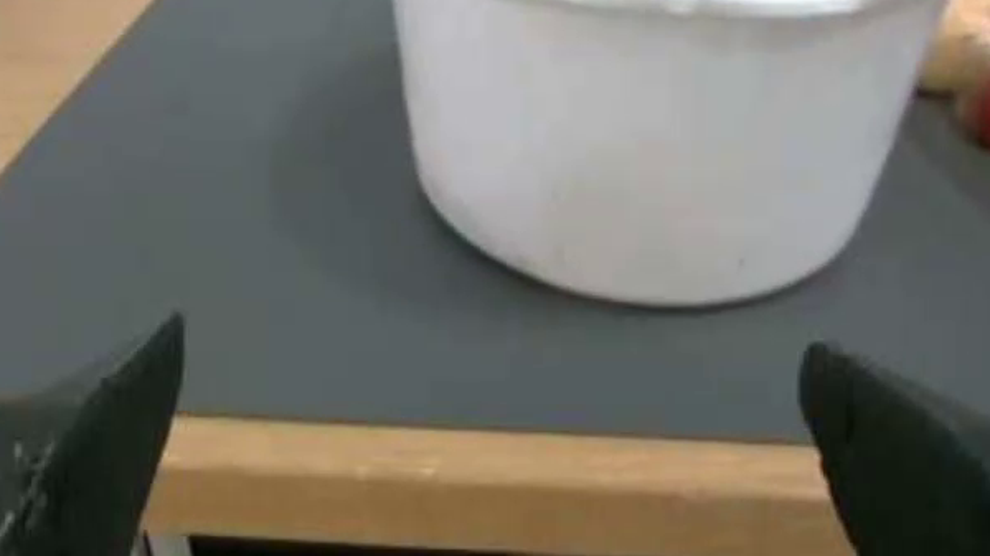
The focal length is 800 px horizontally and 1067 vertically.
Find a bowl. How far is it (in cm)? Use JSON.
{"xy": [675, 50], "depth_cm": 23.2}
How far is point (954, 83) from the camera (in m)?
0.39
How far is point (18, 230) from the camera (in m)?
0.34
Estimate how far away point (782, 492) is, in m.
0.24
